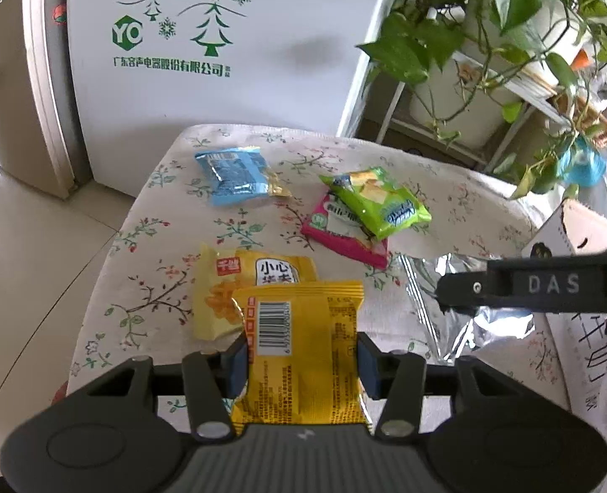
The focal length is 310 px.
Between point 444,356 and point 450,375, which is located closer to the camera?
point 450,375

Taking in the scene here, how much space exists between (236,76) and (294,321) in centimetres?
32.3

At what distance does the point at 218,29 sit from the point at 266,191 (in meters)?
0.226

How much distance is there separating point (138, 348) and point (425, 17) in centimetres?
45.8

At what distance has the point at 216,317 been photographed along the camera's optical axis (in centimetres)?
16.4

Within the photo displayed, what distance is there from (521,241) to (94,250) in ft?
2.264

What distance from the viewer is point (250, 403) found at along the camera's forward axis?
4.53 inches

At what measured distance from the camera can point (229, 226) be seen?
0.758ft

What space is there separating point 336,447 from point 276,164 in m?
0.281

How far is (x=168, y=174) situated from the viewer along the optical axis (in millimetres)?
262

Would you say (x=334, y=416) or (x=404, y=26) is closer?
(x=334, y=416)

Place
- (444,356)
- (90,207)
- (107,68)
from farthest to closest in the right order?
(90,207) → (107,68) → (444,356)

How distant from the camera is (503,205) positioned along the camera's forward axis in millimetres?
362

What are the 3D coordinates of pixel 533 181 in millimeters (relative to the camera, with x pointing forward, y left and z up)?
(313, -293, 88)

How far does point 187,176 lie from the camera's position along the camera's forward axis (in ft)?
0.869

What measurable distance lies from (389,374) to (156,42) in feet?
1.478

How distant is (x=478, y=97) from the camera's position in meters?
0.475

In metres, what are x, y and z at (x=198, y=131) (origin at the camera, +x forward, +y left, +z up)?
(0.324, 0.119, 0.132)

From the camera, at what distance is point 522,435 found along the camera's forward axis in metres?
0.045

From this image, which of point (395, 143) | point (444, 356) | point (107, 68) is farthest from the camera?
point (395, 143)

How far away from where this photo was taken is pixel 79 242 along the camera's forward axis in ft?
1.659

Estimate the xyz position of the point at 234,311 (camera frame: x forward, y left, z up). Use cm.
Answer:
(16.9, 3.8, -3.6)

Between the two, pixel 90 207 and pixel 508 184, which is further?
pixel 90 207
